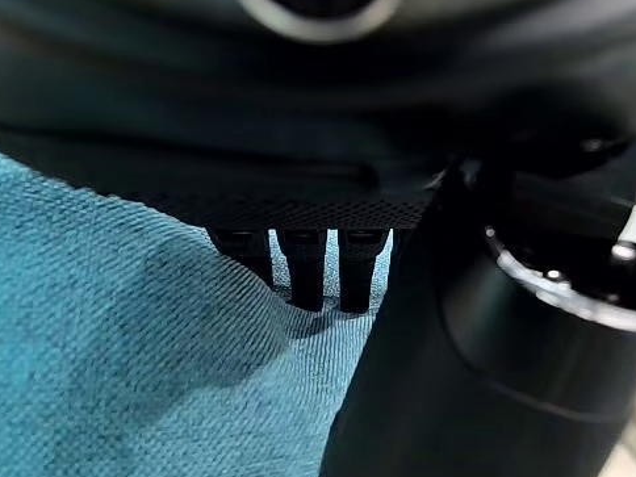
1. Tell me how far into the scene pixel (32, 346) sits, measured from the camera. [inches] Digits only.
4.6
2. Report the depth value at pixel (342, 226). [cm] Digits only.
8.9
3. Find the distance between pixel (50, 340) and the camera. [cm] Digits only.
11.7
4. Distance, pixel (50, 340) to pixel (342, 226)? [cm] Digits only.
9.1
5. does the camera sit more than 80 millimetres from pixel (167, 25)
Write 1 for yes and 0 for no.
0
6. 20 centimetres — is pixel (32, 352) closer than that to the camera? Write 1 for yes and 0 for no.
1
